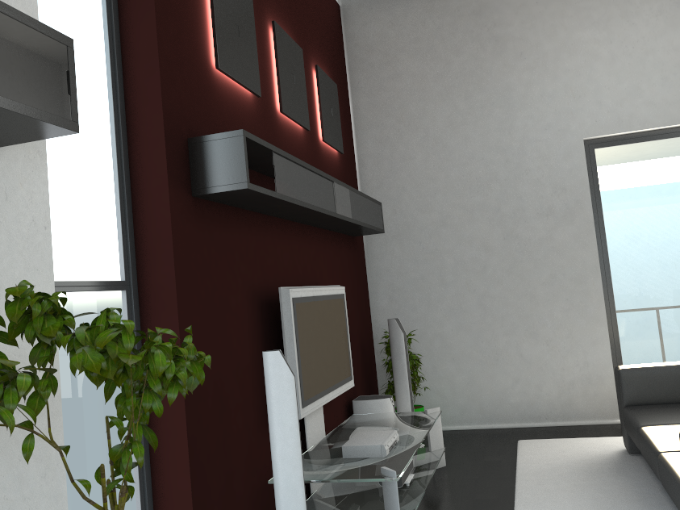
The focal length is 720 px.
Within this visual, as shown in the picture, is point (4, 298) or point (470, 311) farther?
point (470, 311)

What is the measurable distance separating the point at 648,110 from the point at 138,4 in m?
5.17

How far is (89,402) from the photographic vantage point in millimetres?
2946

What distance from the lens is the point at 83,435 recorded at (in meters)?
2.88

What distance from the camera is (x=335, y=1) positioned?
7439 mm

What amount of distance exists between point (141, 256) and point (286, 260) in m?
1.68

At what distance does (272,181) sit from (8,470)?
2963 mm

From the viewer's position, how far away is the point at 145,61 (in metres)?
3.41

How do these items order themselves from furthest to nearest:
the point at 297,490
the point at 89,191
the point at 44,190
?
1. the point at 297,490
2. the point at 89,191
3. the point at 44,190

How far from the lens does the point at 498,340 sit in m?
7.10

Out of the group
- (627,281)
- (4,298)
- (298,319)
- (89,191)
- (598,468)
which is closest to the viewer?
(4,298)

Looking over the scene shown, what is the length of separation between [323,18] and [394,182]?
179 cm

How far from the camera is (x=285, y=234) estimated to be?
16.4 feet

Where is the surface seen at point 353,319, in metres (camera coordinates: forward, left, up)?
(6.67, -0.12, -0.60)

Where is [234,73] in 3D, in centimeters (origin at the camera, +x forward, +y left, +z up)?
(420, 63, 108)

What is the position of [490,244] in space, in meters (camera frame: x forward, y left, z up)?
(7.15, -1.48, 0.11)

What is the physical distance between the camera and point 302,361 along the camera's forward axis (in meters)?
4.43

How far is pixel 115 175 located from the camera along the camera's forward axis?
10.9 ft

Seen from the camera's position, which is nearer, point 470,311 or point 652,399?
point 652,399

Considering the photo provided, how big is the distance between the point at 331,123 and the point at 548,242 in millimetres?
2429

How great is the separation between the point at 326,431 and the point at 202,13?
10.3 ft

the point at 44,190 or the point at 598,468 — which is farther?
the point at 598,468

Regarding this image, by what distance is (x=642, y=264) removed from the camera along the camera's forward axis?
689 centimetres
